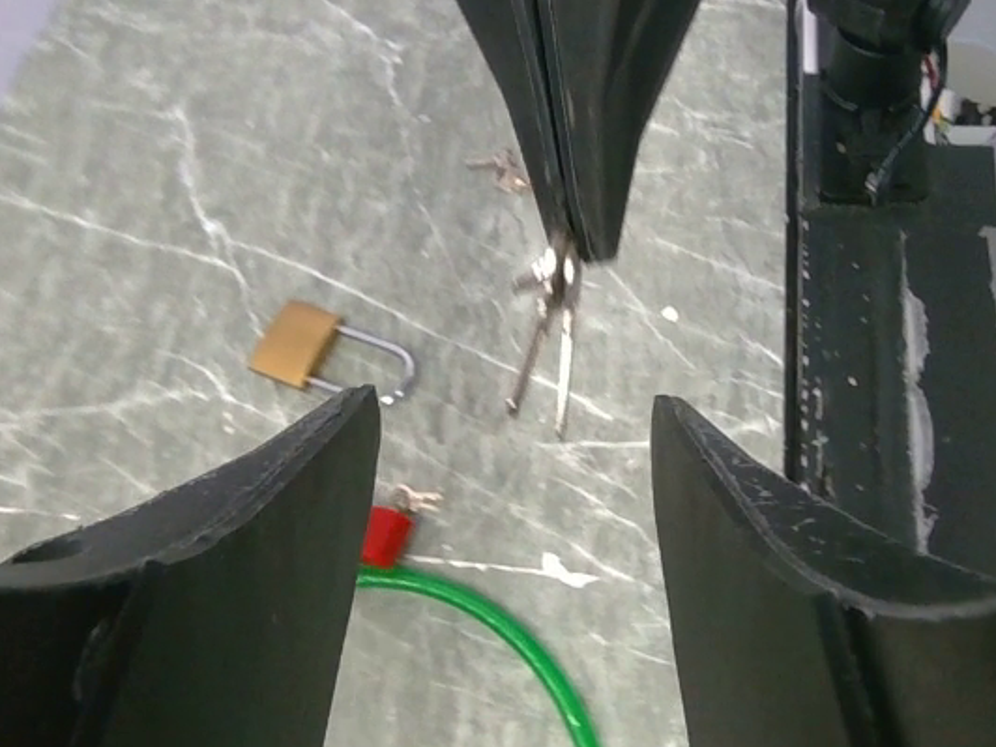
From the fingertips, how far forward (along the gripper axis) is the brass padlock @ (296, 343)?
25.1 centimetres.
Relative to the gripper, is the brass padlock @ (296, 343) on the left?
Yes.
